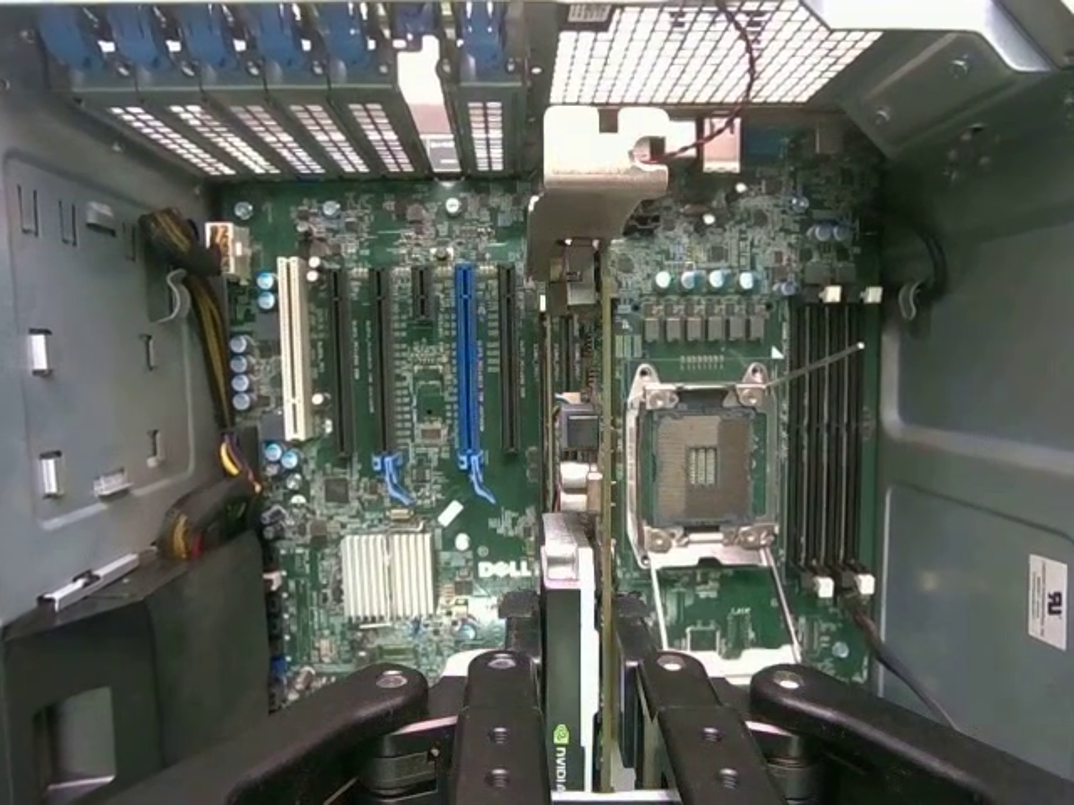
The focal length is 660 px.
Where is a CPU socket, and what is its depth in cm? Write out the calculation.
Position in the image: (702, 440)
Edges: (701, 384), (701, 559)
Span in the image = 559 - 384 = 175 px
Physical span ≈ 8.6 cm
Depth = focal length * physical span / span in the image = 660 * 8.6 / 175 = 32.4 cm
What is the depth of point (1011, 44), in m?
0.190
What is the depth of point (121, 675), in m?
0.207
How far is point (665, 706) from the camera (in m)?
0.092
